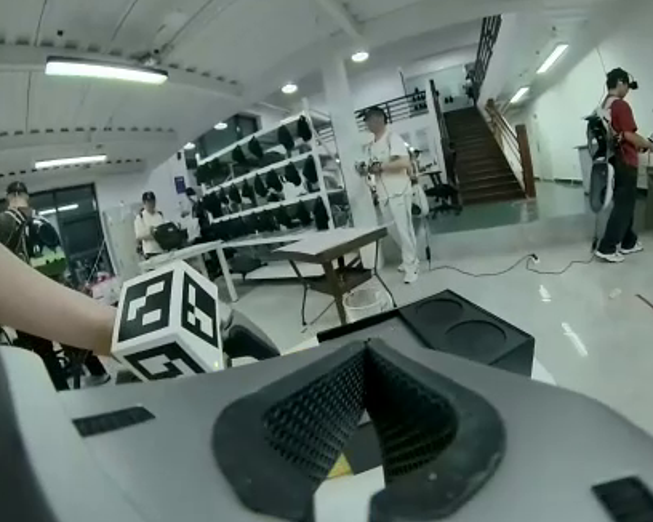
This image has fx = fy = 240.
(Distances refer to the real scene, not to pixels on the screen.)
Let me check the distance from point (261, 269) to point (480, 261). 2.78 metres
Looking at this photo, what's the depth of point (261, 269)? 3.43 metres
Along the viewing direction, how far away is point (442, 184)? 3.30 metres
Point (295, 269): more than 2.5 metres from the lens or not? no
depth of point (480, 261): 2.15 metres
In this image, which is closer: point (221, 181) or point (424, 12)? point (424, 12)
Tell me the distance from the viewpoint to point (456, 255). 2.48 metres
